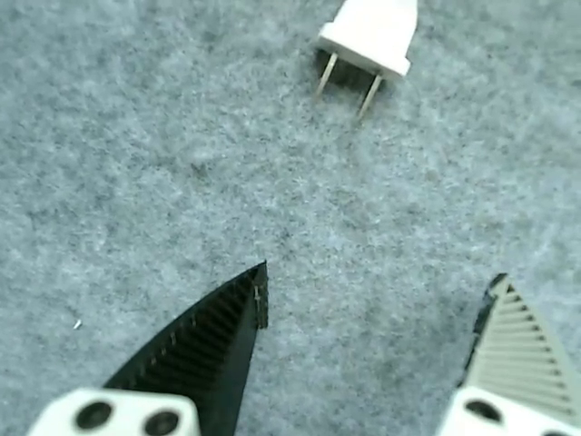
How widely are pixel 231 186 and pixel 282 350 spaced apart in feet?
0.183

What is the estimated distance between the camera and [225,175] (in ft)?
0.393

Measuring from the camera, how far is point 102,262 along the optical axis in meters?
0.127

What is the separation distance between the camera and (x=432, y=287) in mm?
128

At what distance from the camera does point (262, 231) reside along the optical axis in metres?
0.124

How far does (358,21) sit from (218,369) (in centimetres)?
8.7

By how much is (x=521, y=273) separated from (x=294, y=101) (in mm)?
87

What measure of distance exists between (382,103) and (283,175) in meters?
0.034

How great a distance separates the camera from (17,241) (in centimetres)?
12.6

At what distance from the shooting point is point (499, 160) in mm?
119

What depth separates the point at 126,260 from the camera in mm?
127

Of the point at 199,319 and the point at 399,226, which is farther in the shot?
the point at 399,226

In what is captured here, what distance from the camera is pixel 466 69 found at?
113 mm

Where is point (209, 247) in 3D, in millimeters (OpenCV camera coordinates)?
(-25, 9, 125)

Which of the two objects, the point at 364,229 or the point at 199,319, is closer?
the point at 199,319

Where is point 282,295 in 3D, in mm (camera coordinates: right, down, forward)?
(-3, 25, 129)

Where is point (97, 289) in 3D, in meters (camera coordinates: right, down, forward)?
(-0.061, 0.022, 0.129)

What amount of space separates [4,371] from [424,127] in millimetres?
156

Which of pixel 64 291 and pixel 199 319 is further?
pixel 64 291

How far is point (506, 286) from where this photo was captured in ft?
0.372

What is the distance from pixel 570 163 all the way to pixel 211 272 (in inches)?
4.37
